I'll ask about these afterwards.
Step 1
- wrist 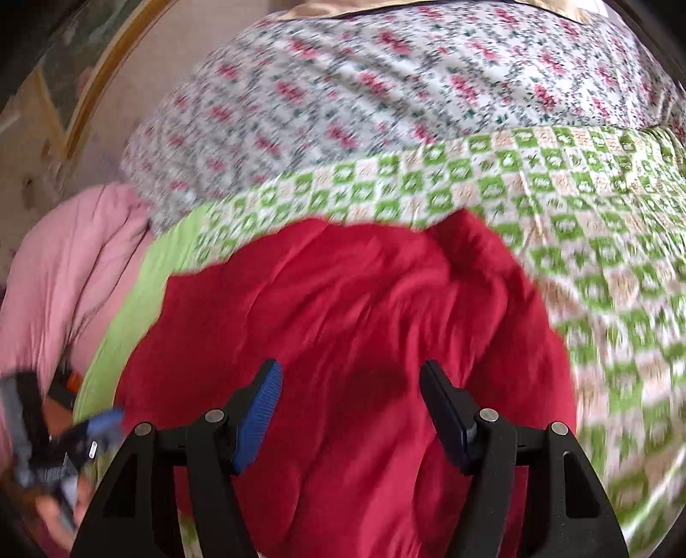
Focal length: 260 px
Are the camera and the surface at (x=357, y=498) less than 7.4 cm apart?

No

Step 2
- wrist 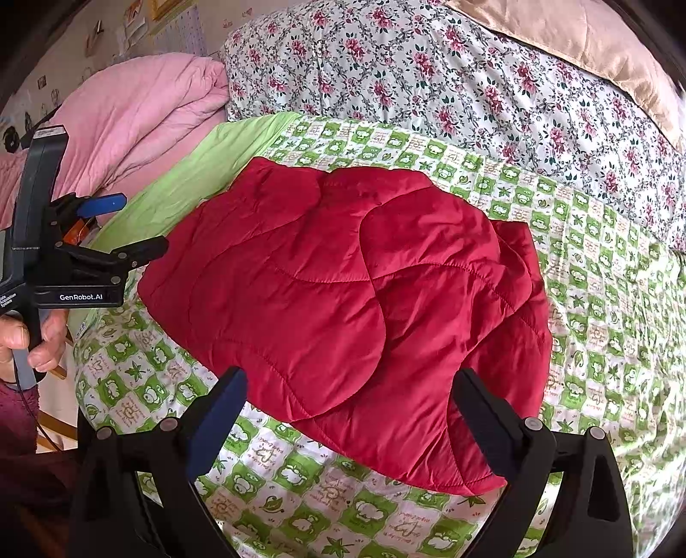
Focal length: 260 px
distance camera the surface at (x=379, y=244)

Close to 24.5 cm.

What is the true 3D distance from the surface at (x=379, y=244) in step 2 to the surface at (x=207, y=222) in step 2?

~22.3 cm

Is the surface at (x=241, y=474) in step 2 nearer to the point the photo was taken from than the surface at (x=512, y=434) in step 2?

No

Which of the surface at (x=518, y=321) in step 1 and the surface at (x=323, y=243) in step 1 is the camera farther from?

The surface at (x=323, y=243) in step 1, by depth.

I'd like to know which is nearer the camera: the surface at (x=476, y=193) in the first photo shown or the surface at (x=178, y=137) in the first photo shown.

Closer: the surface at (x=476, y=193) in the first photo shown

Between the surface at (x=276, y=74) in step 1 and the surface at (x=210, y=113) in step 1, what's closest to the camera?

The surface at (x=276, y=74) in step 1.

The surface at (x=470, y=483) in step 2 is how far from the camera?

Roughly 14.1 cm from the viewpoint.

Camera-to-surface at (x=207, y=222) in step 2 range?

30.0 cm from the camera.

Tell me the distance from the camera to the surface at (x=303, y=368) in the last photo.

About 19.4 cm.

